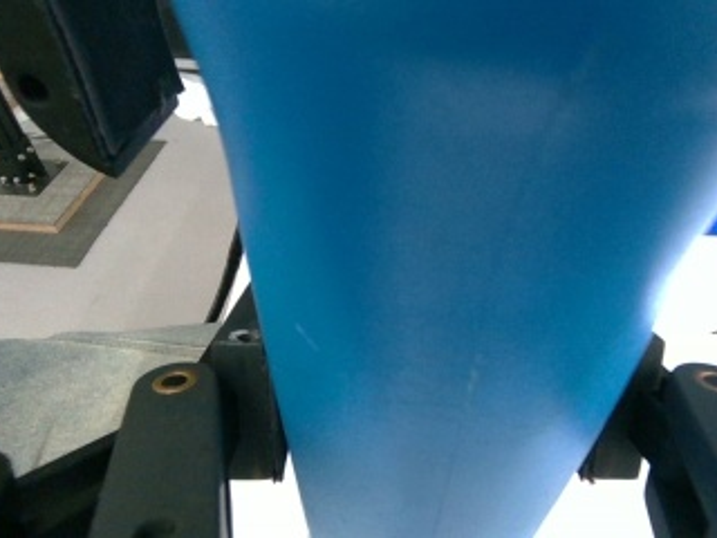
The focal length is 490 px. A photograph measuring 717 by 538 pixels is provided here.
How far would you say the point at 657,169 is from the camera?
3.9cm

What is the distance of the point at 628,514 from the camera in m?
0.185

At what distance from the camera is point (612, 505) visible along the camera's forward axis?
0.615 ft

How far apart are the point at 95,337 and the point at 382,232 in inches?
15.68

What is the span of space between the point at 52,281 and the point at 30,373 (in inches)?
39.84

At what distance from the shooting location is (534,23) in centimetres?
3.2

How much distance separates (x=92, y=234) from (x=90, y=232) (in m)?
0.011

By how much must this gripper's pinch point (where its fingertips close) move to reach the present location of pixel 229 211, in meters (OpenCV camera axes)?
(-0.377, -0.169, 1.285)

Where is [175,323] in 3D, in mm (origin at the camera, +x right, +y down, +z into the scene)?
(-416, 126, 1121)

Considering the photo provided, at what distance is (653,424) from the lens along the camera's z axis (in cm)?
7.3

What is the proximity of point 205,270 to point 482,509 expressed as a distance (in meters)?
1.224

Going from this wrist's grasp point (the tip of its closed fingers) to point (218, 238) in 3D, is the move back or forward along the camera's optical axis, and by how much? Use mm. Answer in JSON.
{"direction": "forward", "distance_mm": 1203}

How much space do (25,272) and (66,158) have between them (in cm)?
49.7

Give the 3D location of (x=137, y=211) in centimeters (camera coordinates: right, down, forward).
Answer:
(-62.5, -16.2, 139.2)

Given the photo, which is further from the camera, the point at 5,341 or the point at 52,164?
the point at 52,164

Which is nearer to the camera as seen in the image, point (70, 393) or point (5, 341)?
point (70, 393)

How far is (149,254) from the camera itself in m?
1.272

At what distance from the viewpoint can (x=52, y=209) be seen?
1.360 meters

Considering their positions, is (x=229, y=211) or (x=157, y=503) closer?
(x=157, y=503)

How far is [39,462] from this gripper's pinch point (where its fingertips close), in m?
0.313

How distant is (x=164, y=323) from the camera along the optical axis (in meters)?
1.120

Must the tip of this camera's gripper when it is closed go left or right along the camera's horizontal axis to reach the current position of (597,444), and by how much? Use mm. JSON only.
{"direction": "right", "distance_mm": 29}

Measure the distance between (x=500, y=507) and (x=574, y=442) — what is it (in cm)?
1.7

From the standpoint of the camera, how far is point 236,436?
0.079 metres

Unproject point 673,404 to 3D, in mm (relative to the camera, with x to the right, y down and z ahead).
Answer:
(45, 20, 69)

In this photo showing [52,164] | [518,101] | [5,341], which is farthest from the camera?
[52,164]

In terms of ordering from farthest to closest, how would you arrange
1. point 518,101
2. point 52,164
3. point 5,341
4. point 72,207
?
point 52,164 > point 72,207 > point 5,341 > point 518,101
